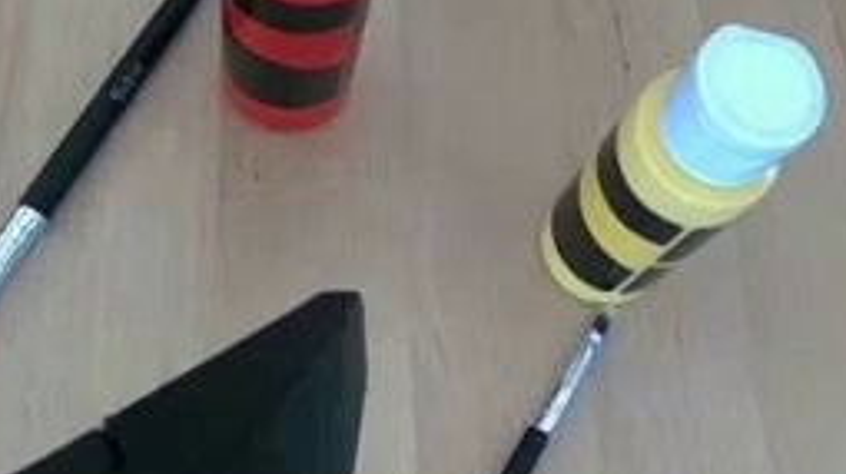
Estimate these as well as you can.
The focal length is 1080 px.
Input: Should the camera pan left to bring the yellow bottle at (695,150) to the centre of the shot?
Output: No
Input: If this image were projected onto a see-through screen, is the yellow bottle at (695,150) on the left or right for viewers on the projector's side?
Output: Right
